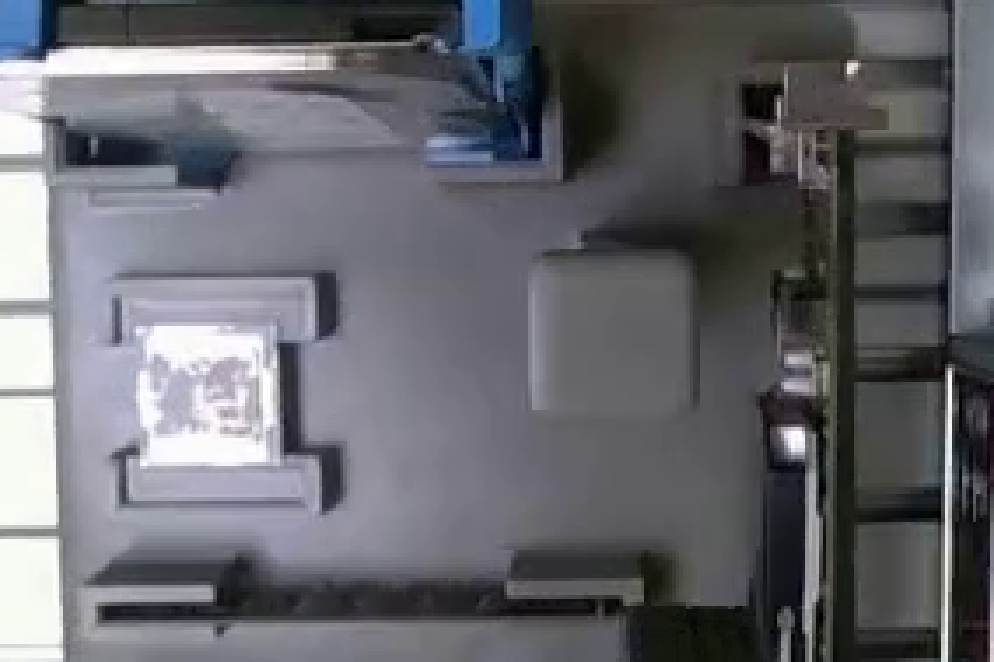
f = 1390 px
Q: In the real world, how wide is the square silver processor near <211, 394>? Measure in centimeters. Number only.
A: 3.7
